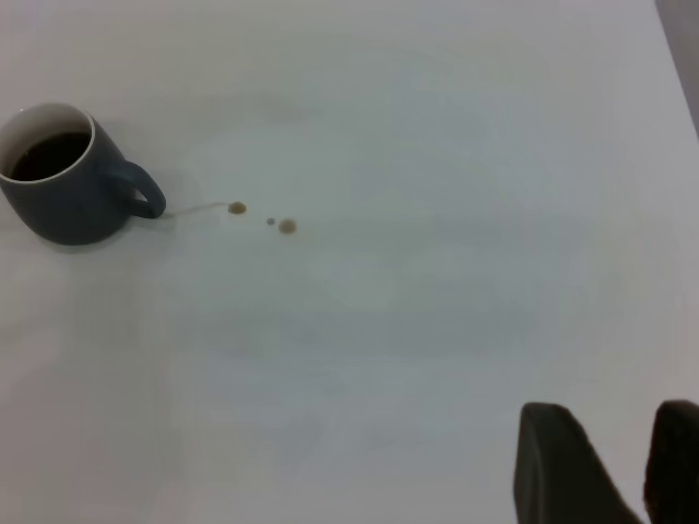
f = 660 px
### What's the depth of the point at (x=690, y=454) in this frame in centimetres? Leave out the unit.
11.3

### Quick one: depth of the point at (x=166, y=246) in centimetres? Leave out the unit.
56.0

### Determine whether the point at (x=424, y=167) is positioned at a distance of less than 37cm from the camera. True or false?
False.

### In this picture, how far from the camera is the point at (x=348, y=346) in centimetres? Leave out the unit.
51.1

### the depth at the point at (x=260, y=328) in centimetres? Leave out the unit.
52.0

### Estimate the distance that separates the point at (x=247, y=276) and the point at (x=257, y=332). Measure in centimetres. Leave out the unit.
5.1

